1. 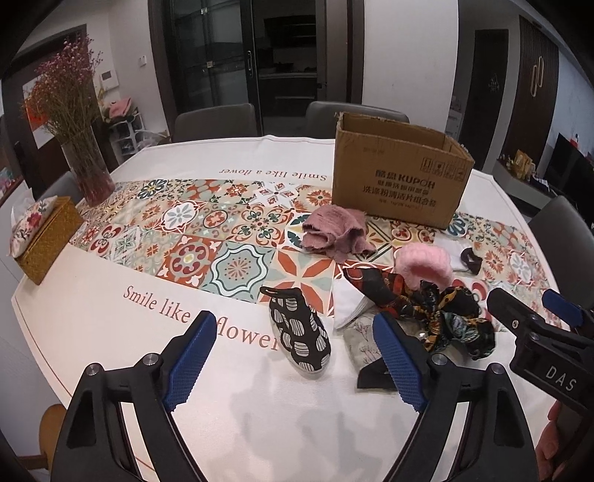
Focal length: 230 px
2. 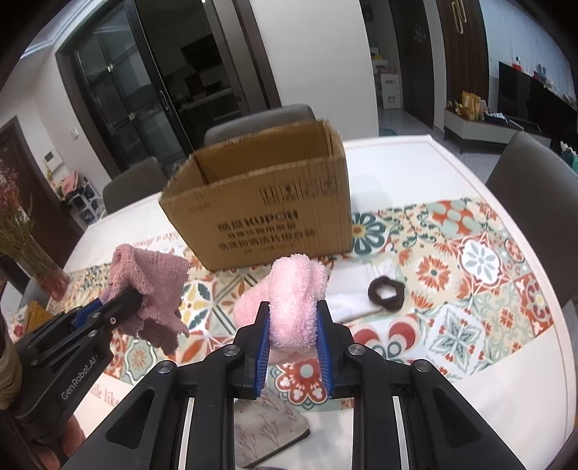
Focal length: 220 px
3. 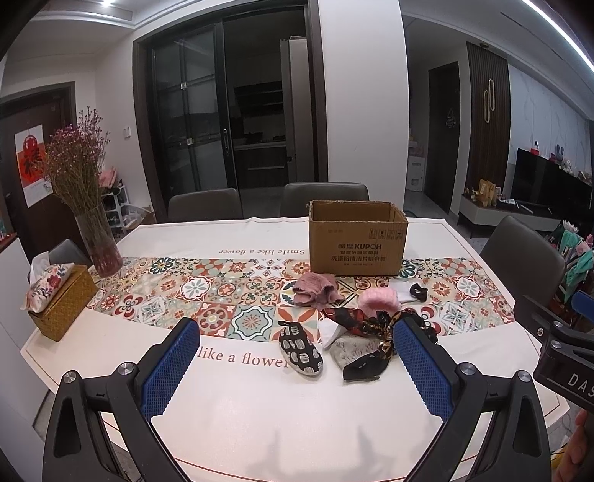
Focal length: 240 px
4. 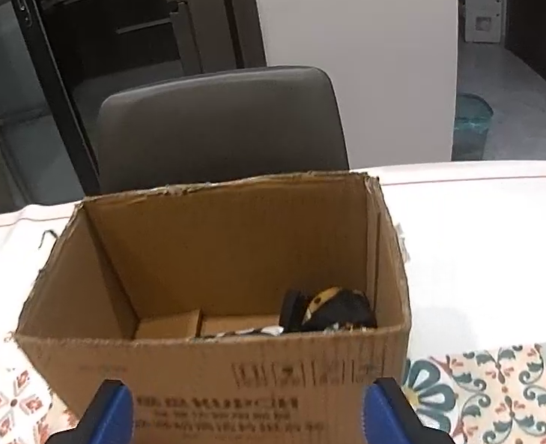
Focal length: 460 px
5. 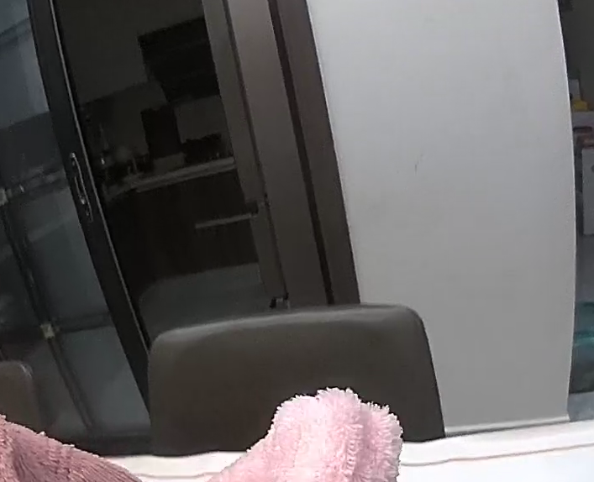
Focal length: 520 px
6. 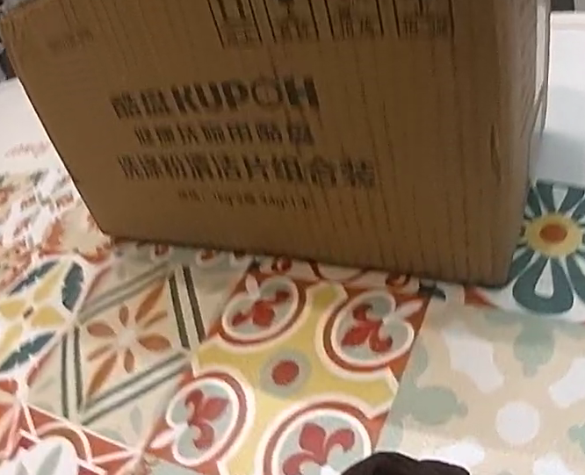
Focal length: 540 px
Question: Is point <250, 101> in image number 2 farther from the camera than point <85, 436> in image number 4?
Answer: yes

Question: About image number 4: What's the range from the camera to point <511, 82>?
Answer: about 98.7 in

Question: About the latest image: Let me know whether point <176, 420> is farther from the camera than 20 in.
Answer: no

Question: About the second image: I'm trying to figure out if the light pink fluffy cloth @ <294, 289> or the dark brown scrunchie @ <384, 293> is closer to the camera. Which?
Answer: the light pink fluffy cloth

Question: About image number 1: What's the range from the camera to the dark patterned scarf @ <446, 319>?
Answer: about 8.2 in

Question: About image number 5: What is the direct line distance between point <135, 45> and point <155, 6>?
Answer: about 12.0 in

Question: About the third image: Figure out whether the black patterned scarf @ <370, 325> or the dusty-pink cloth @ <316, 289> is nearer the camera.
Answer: the black patterned scarf

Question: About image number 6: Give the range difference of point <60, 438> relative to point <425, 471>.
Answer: about 2.5 in

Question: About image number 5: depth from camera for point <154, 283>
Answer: about 138.2 in

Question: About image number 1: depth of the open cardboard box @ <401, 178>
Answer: about 12.5 in

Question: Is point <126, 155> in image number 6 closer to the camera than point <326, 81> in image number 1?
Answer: yes

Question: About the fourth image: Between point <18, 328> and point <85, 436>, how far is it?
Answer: about 7.7 in

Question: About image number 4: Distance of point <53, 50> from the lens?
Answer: about 55.0 in

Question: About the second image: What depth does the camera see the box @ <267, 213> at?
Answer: about 9.9 in

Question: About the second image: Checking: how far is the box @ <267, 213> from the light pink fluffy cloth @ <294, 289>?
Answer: about 6.3 in

